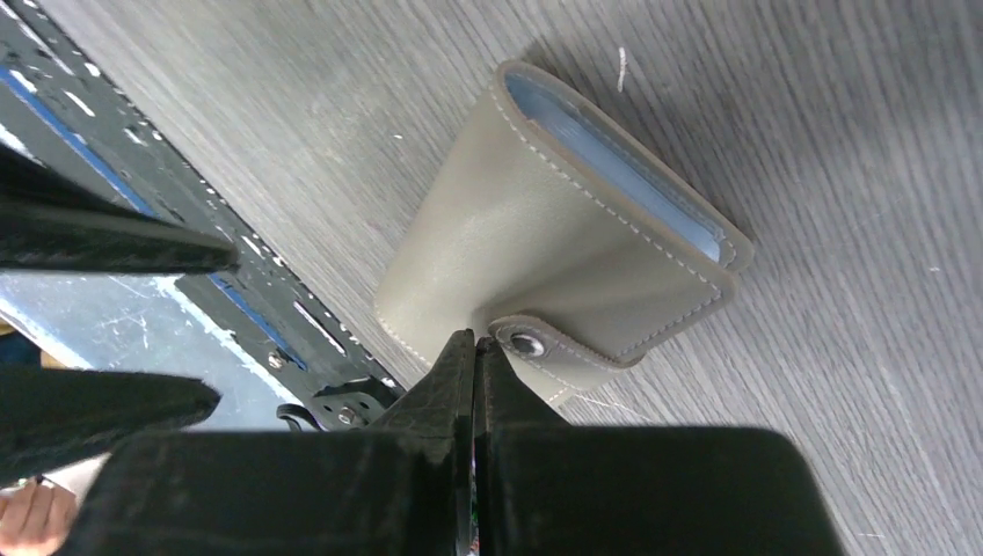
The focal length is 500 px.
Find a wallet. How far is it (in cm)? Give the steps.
Pixel: (568, 254)
Edges: (433, 188), (686, 327)
Apparent size = sqrt((686 - 433)^2 + (327 - 188)^2) = 289 px
Physical size: about 7.3 cm
Distance = focal length * physical size / apparent size = 500 * 7.3 / 289 = 12.6 cm
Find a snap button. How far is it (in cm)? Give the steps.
Pixel: (526, 344)
Edges: (510, 336), (543, 353)
Apparent size = sqrt((543 - 510)^2 + (353 - 336)^2) = 37 px
Physical size: about 1.0 cm
Distance = focal length * physical size / apparent size = 500 * 1.0 / 37 = 13.5 cm
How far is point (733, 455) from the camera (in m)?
0.033
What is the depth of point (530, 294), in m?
0.131
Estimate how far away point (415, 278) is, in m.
0.155
